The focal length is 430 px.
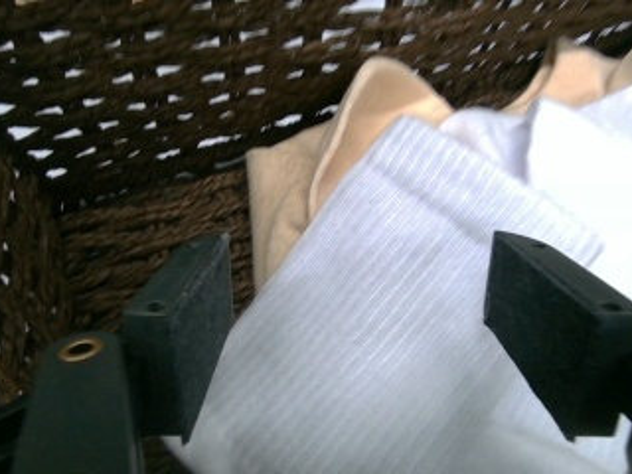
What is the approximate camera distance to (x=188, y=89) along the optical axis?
14.2cm

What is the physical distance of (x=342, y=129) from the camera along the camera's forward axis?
0.439 feet

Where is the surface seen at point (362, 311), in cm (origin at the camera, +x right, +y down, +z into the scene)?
(1.3, 2.0, 11.8)

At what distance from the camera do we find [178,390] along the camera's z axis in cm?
6.9

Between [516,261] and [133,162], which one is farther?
[133,162]

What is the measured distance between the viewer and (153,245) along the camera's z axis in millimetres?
159

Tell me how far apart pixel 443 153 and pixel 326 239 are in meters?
0.041

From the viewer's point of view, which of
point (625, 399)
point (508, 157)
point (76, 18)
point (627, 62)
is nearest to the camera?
point (625, 399)

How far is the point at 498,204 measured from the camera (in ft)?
0.381

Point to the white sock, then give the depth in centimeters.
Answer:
(390, 364), 11.3 centimeters

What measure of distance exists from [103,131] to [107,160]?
14mm

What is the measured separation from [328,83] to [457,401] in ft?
0.376

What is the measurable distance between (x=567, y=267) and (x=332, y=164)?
78 mm

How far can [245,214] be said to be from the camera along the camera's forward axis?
166 mm

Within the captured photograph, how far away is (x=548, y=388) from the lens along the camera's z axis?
0.075 metres

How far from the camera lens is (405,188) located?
122 millimetres

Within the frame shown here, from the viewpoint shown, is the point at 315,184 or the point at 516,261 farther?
the point at 315,184

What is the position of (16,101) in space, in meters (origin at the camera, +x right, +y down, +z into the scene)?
(-0.088, -0.040, 0.125)
